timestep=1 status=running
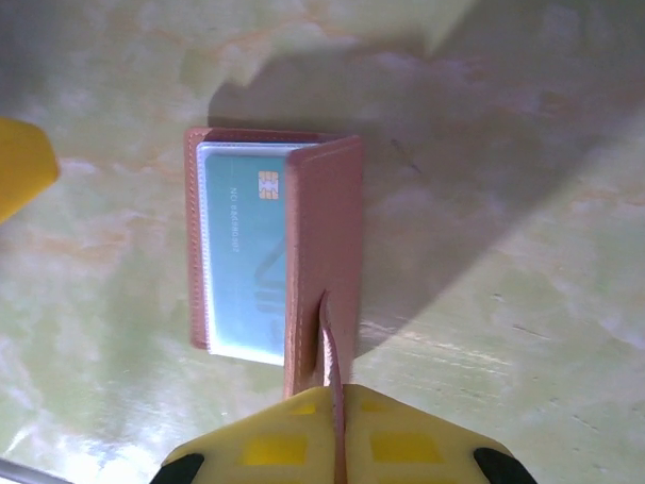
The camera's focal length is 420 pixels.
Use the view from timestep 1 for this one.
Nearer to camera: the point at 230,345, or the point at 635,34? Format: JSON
{"result": "point at 635,34"}

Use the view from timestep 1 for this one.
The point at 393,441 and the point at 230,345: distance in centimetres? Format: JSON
{"result_cm": 13.0}

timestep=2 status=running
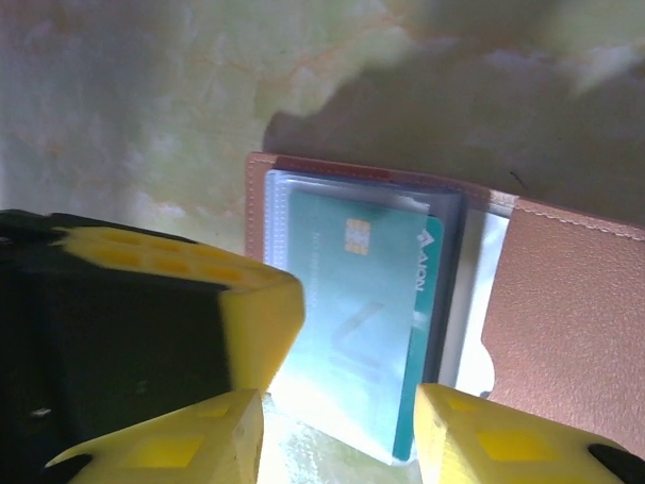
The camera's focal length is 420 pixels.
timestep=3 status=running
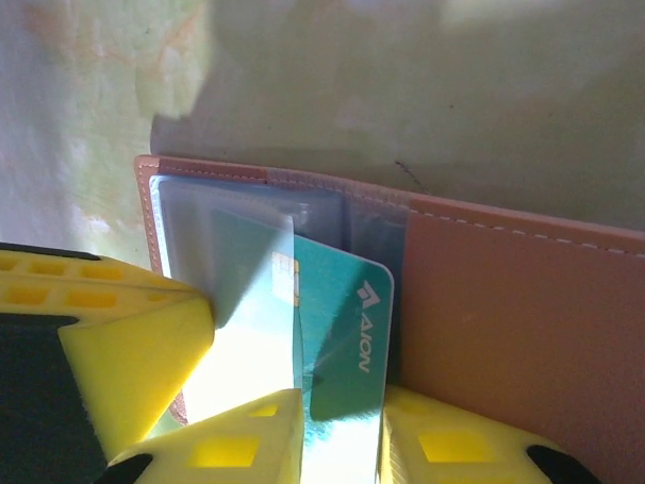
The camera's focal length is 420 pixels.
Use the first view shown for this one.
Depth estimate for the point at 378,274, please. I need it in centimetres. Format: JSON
{"result_cm": 18.1}

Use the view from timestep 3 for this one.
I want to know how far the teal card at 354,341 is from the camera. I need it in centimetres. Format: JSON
{"result_cm": 8.0}

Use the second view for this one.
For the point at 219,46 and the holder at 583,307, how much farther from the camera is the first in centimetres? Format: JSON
{"result_cm": 4.4}

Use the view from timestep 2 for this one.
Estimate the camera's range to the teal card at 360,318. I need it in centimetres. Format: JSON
{"result_cm": 13.9}

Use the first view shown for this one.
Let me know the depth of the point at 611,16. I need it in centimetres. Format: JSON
{"result_cm": 14.2}

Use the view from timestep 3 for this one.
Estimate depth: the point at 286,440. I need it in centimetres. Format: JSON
{"result_cm": 6.8}

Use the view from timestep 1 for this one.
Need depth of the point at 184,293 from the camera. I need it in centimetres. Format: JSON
{"result_cm": 20.3}

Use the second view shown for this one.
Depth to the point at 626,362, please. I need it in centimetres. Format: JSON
{"result_cm": 11.3}

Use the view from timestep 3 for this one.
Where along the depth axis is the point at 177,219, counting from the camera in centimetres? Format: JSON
{"result_cm": 11.7}

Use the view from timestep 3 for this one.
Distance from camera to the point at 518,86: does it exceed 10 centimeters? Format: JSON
{"result": false}

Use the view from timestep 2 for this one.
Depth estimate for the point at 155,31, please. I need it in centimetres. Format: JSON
{"result_cm": 17.5}

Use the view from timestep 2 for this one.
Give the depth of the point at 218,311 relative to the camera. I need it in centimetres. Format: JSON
{"result_cm": 9.0}

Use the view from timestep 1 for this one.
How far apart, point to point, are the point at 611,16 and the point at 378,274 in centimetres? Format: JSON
{"result_cm": 12.7}

